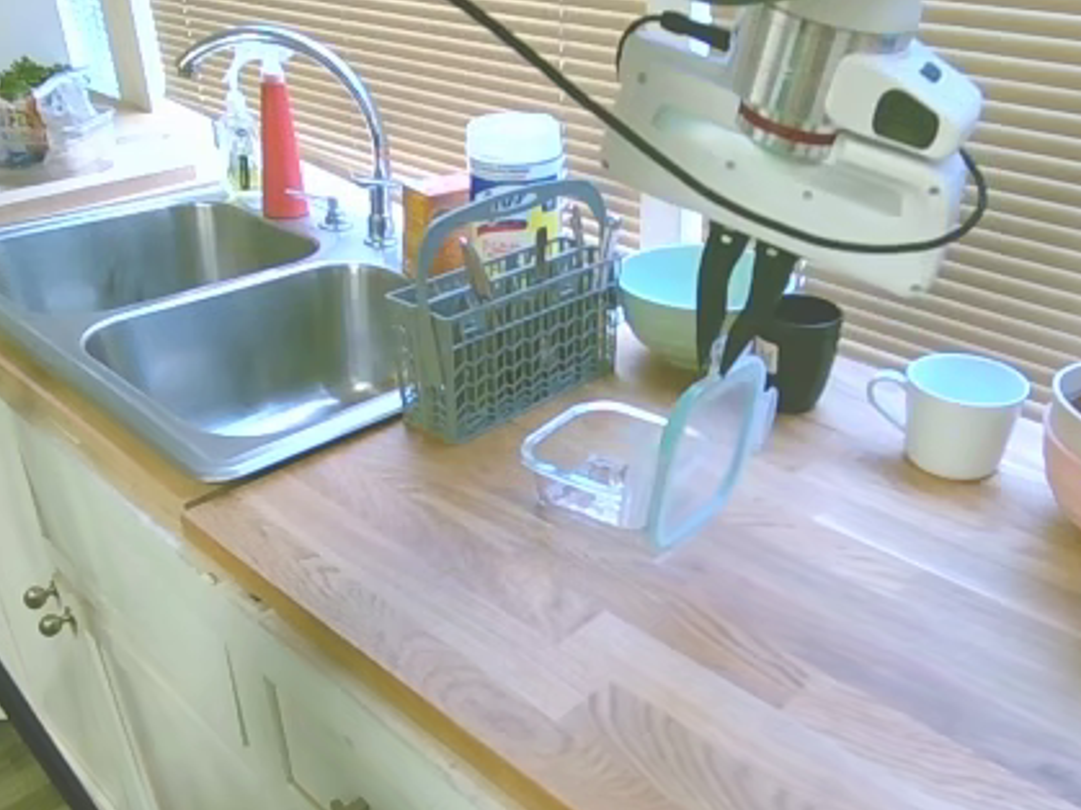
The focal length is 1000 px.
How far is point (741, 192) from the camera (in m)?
0.541
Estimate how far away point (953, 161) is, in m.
0.480
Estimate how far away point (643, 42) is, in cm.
53.9
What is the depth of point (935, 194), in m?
0.489
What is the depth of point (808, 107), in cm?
47.8
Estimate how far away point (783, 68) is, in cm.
47.1
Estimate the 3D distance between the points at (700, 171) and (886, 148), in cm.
10.4
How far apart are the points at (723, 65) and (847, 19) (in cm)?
8.6
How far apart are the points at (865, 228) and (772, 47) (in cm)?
10.6
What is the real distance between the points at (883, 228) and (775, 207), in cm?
5.8
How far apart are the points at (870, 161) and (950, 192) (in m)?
0.042
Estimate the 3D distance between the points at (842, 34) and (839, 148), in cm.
6.2
